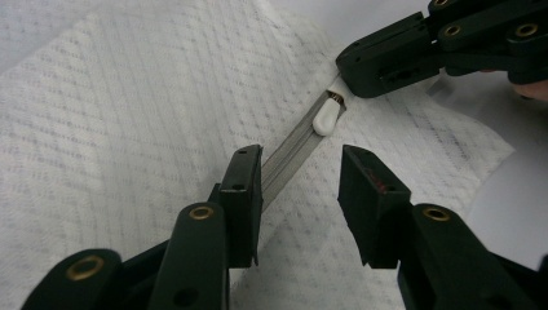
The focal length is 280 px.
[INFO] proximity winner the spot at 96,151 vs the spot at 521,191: The spot at 96,151
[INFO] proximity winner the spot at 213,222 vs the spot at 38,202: The spot at 213,222
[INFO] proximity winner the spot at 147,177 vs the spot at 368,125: The spot at 147,177
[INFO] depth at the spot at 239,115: 5.4 in
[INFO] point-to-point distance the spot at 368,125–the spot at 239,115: 2.6 in
